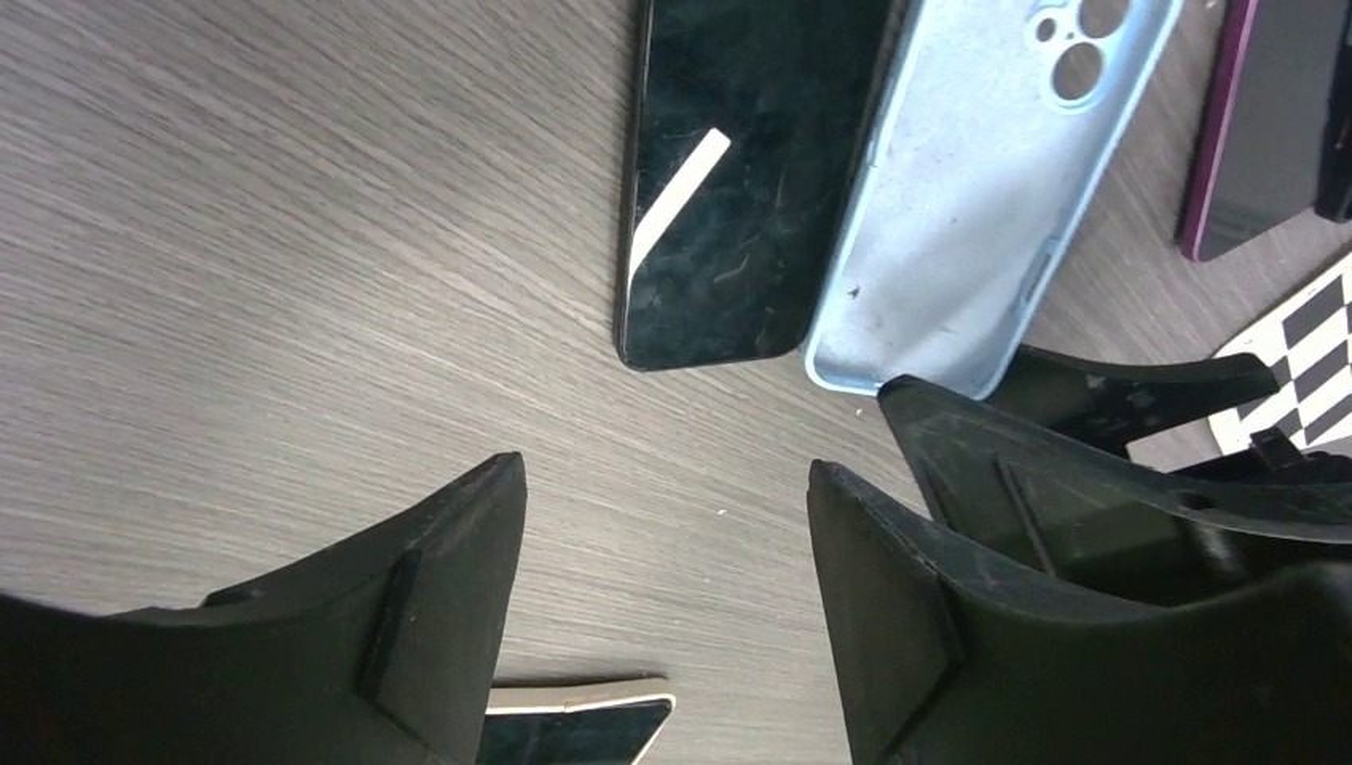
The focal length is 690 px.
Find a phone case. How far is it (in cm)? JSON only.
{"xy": [997, 131], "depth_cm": 21.1}
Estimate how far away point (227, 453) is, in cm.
20.4
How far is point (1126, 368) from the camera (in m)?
0.254
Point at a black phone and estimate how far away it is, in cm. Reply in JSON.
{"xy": [753, 80], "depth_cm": 18.6}
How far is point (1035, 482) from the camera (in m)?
0.189
